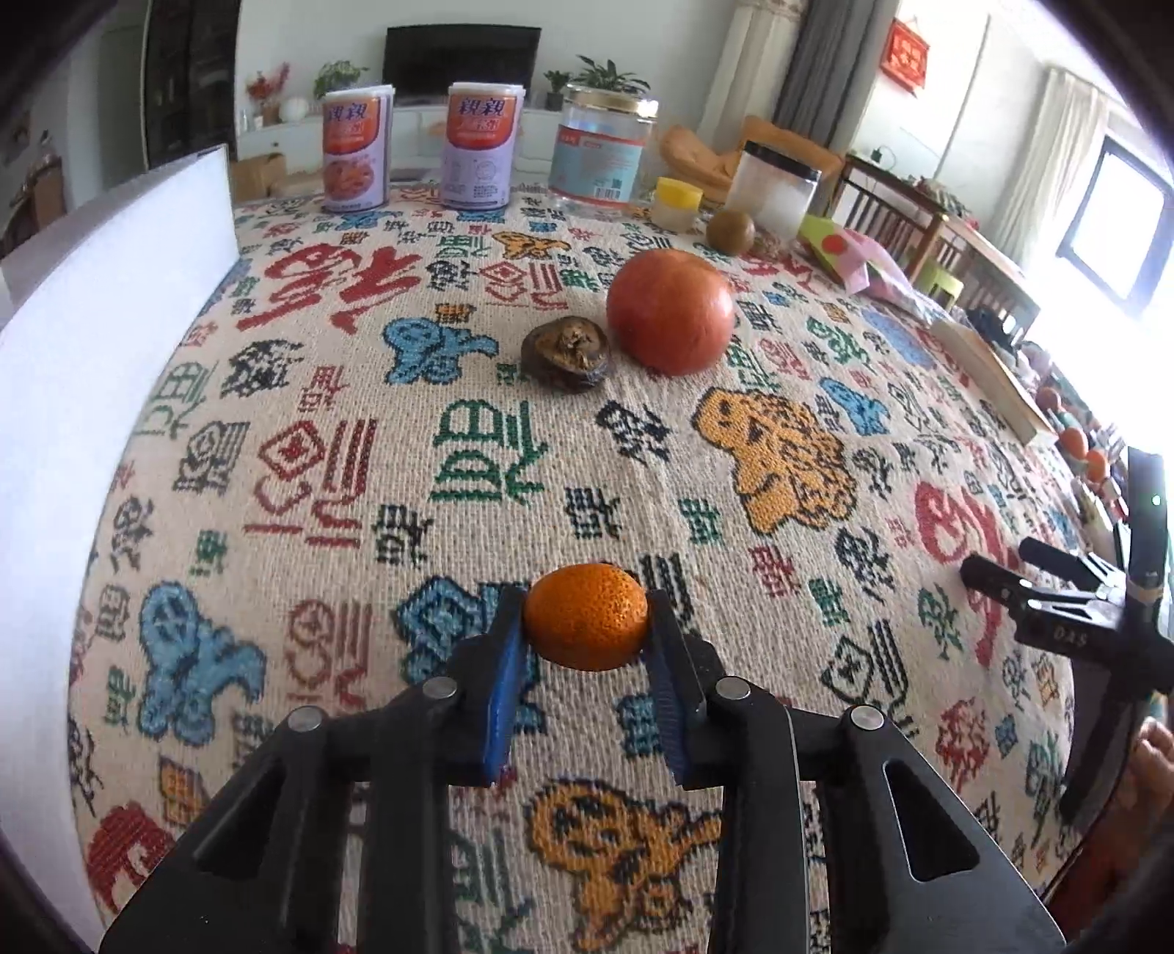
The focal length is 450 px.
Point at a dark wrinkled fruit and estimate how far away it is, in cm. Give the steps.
Position in the image: (569, 352)
Edge pixels: (521, 354), (610, 354)
Size in pixels = 610 - 521 = 89 px
Physical size ~ 4.0 cm
Depth = focal length * physical size / size in pixels = 450 * 4.0 / 89 = 20.2 cm
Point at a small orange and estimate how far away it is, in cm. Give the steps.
Position in the image: (585, 617)
Edge pixels: (523, 617), (648, 617)
Size in pixels = 648 - 523 = 125 px
Physical size ~ 3.0 cm
Depth = focal length * physical size / size in pixels = 450 * 3.0 / 125 = 10.8 cm
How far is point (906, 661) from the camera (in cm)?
14.7
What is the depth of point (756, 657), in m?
0.140
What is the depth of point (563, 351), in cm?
18.9
